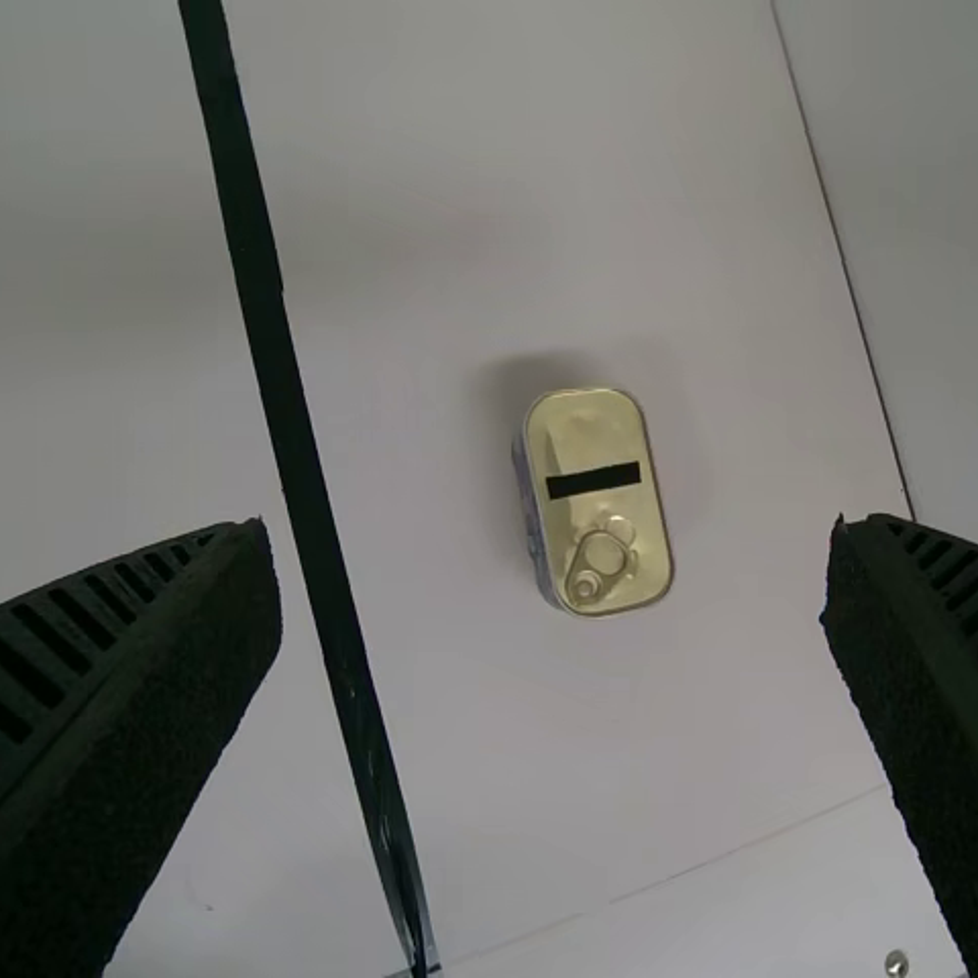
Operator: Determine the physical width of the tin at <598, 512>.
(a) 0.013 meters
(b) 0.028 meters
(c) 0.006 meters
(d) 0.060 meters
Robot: d
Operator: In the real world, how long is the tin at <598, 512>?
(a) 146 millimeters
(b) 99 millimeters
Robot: b
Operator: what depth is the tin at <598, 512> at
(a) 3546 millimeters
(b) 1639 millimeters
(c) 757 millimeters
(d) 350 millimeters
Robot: d
